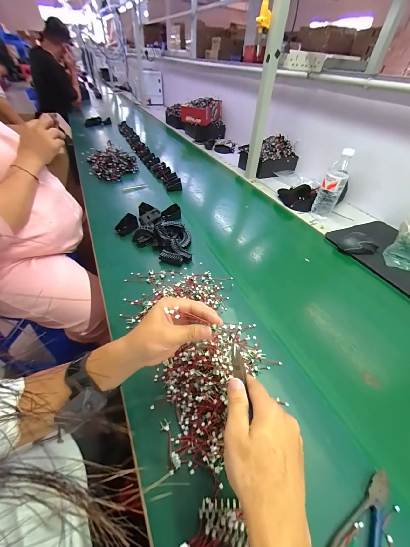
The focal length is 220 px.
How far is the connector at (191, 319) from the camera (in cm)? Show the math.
Edge pixels: (163, 308), (215, 331)
Real size ≈ 7.6 cm
Apparent size = √((215 - 163)² + (331 - 308)²) = 57 px
Distance from the camera = focal length · real size / apparent size = 220 · 7.6 / 57 = 29.3 cm
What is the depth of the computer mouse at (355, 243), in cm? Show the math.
Edge pixels: (337, 246), (377, 245)
Real size ≈ 12.2 cm
Apparent size = √((377 - 337)² + (246 - 245)²) = 40 px
Distance from the camera = focal length · real size / apparent size = 220 · 12.2 / 40 = 67.1 cm
